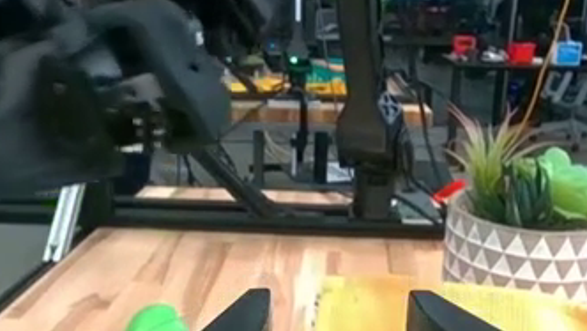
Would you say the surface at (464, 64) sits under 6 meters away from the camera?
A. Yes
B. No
A. Yes
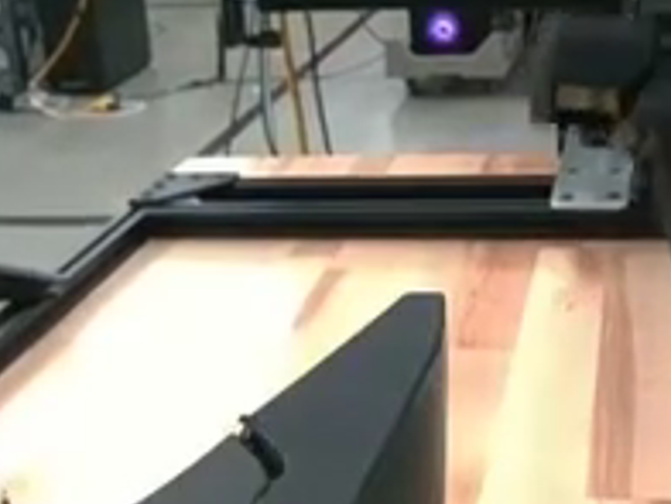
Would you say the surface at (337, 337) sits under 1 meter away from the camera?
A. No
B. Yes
B. Yes
